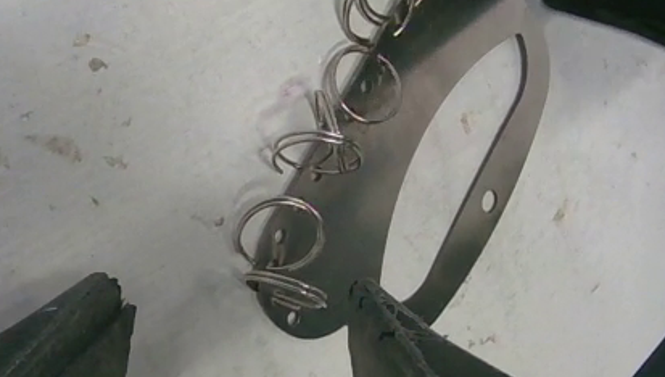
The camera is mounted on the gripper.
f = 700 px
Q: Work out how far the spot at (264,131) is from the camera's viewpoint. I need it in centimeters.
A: ~18.6 centimetres
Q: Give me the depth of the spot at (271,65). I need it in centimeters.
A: ~18.6 centimetres
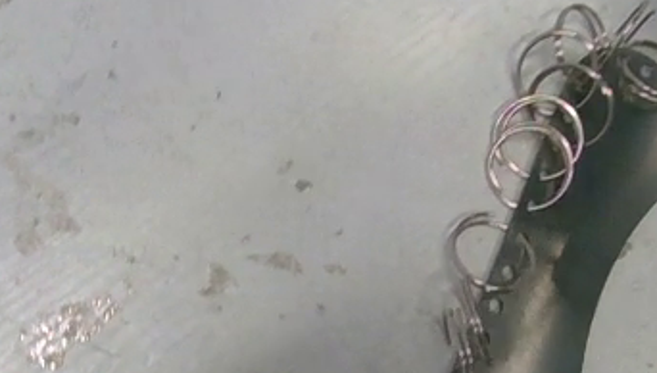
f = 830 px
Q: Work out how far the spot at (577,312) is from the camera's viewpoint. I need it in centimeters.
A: ~22.4 centimetres
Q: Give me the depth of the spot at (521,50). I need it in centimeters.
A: ~24.1 centimetres
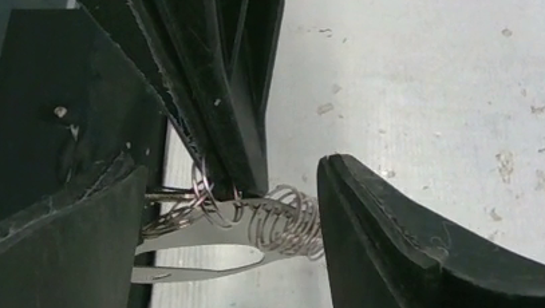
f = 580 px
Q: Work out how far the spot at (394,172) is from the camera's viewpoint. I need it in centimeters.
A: ~39.4 centimetres
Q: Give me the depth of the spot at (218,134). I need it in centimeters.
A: ~16.8 centimetres
